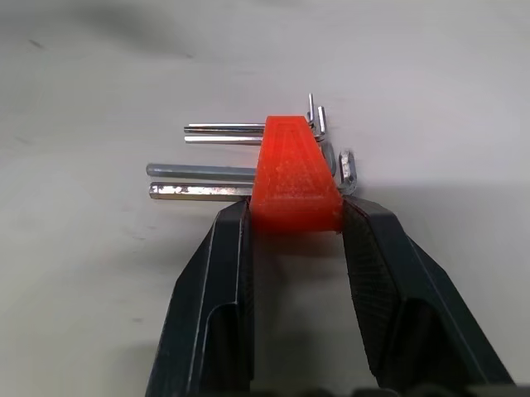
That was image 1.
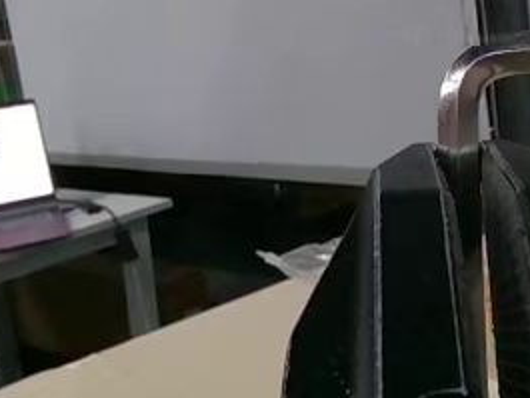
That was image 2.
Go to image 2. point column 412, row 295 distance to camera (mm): 66
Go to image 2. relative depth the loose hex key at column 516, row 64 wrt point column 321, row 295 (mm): 22
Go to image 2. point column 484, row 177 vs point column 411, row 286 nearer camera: point column 411, row 286
